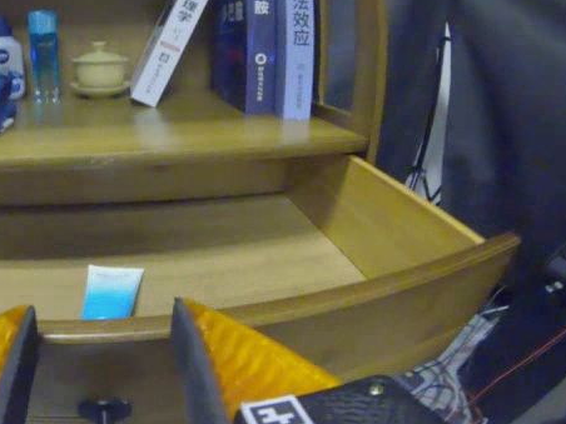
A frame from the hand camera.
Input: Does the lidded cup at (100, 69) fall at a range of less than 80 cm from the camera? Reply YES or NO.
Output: YES.
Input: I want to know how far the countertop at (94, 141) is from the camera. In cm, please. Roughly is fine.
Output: Roughly 31 cm from the viewpoint.
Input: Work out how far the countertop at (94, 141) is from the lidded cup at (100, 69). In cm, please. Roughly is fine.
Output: Around 22 cm, point to point.
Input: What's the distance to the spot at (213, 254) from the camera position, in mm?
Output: The spot at (213, 254) sits about 381 mm away.
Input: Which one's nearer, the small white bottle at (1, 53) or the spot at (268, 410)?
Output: The spot at (268, 410) is in front.
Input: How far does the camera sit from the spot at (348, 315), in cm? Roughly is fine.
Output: Looks like 19 cm.
